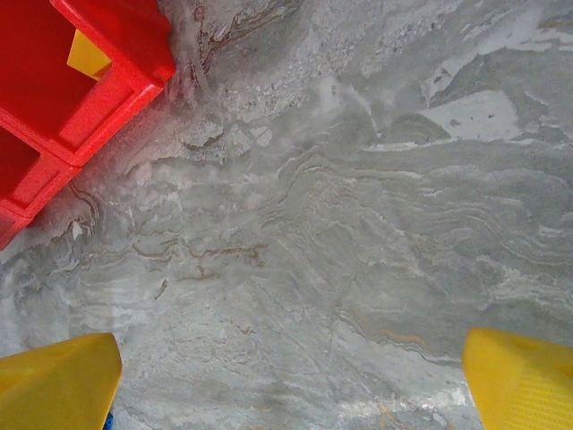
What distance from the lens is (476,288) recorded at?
0.462 feet

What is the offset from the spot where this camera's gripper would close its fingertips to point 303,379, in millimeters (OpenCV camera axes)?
(8, 56, 100)

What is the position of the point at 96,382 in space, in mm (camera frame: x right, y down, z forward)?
(-47, 41, 84)

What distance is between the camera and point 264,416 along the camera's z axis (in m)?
0.21

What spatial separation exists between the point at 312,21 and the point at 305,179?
0.08 meters

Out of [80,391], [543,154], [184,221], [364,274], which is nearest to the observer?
[80,391]

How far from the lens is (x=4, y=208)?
13.03 inches

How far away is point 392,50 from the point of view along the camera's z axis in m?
0.16

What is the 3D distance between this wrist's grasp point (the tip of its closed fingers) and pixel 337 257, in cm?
8.9

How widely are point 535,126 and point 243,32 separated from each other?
6.42 inches

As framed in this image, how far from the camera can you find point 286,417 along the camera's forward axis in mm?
202

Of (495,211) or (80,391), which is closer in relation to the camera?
(80,391)

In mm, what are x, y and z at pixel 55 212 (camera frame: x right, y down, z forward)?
(-256, -3, 382)

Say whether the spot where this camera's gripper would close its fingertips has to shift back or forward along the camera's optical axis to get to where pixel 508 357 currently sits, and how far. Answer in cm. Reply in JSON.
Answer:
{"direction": "back", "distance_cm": 1.8}

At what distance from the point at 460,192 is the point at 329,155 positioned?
6.5 cm

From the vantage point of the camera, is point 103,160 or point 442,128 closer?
point 442,128

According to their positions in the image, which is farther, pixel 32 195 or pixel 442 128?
pixel 32 195

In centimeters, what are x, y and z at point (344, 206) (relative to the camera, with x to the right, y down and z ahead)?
(2.8, -0.4, 17.4)

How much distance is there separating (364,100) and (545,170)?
0.08 meters

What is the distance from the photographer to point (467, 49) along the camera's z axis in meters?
0.14

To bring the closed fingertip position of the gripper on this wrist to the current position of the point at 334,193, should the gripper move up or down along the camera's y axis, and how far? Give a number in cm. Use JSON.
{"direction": "up", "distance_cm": 4.6}

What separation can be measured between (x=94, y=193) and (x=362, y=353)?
0.924 feet

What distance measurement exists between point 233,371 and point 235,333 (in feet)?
0.09

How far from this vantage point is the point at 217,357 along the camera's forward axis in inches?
9.26

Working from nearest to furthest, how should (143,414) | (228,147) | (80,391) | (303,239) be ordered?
(80,391)
(303,239)
(228,147)
(143,414)

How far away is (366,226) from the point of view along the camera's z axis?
0.17 meters

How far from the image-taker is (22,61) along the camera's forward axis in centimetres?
24.5
